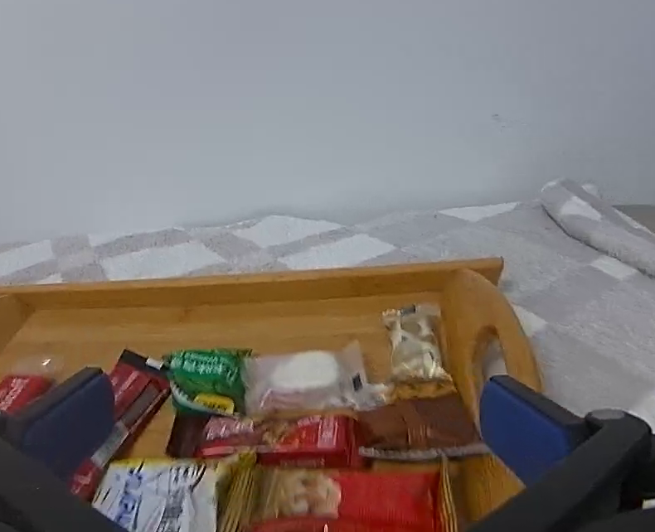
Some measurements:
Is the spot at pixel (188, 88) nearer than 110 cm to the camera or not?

Yes.

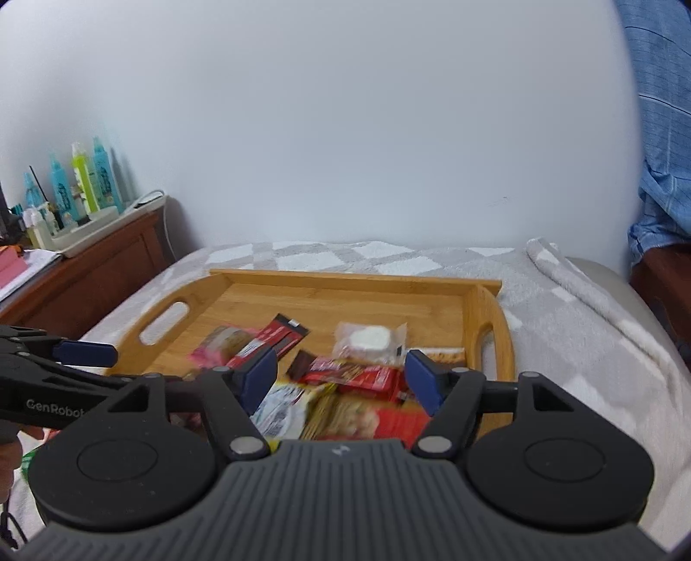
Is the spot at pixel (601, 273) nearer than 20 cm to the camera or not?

No.

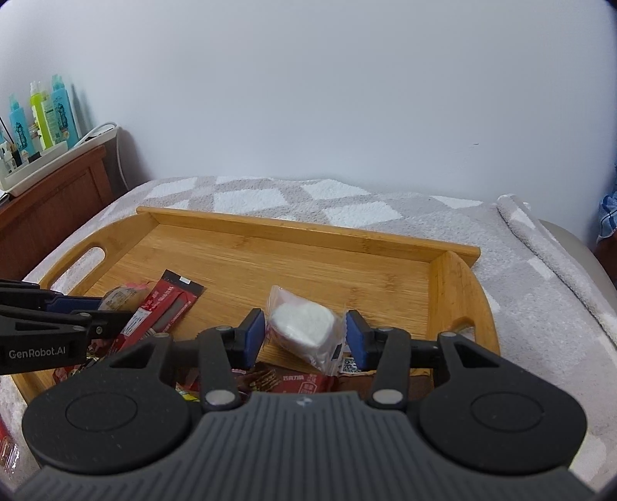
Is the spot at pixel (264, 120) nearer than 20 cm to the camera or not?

No.

